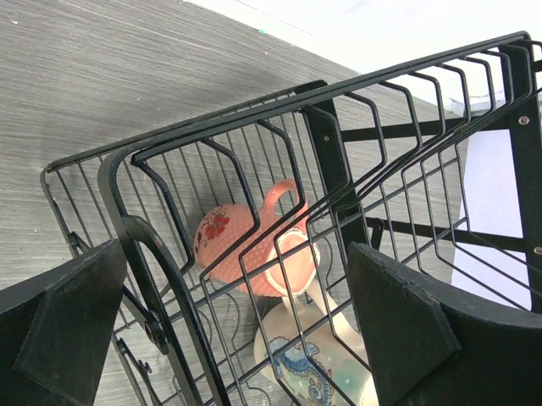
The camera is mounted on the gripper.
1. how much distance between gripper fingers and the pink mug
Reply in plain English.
I'd put it at 184 millimeters.
